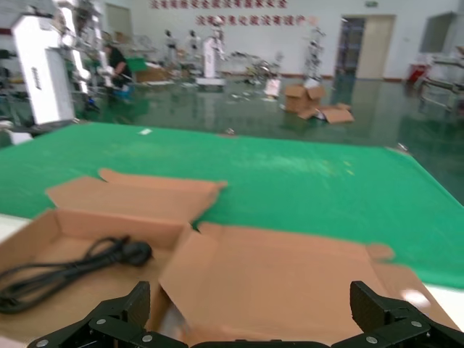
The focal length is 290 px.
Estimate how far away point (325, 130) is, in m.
3.164
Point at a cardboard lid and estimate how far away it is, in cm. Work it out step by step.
Location: (262, 284)
Edges: (159, 283), (422, 284)
Apparent size = sqrt((422 - 159)^2 + (284 - 283)^2) = 263 px
Real size ≈ 31.9 cm
Distance from the camera = focal length * real size / apparent size = 290 * 31.9 / 263 = 35.2 cm
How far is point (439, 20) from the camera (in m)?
4.886
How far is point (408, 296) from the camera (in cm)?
33.2
